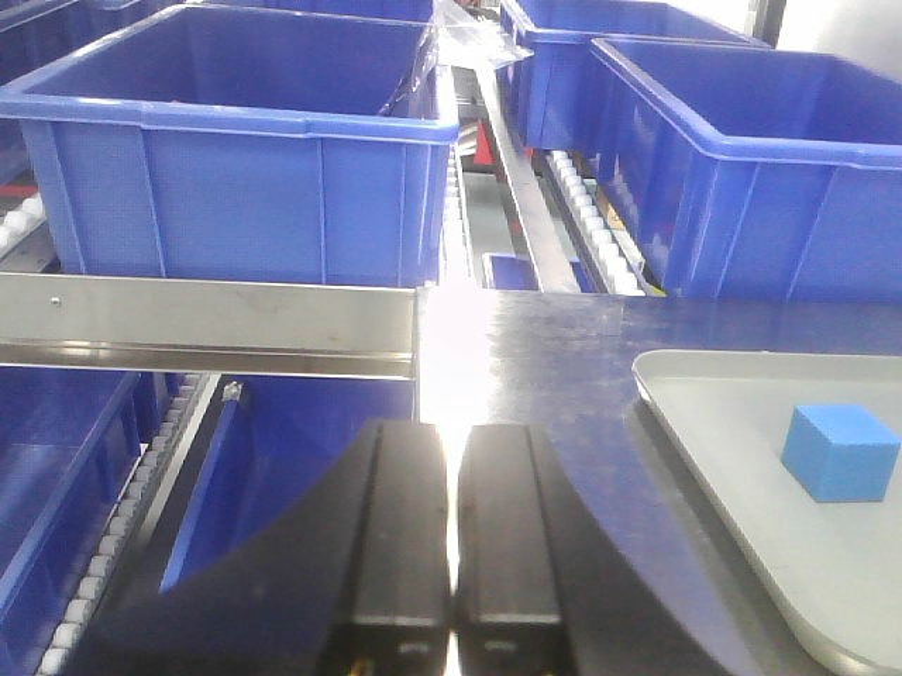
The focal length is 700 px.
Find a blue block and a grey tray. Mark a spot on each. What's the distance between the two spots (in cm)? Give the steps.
Blue block: at (840, 451), depth ≈ 33.1 cm
Grey tray: at (825, 559), depth ≈ 31.6 cm
Difference in the image plane ≈ 4.8 cm
Depth difference = 33.1 − 31.6 = 1.5 cm
Straight-line distance = √(difference in the image plane² + depth difference²) = √(4.8² + 1.5²) = 5.0 cm
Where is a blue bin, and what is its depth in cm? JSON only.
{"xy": [66, 421], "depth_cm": 106.7}
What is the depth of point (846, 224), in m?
0.575
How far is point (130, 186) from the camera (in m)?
0.549
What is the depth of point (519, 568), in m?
0.084
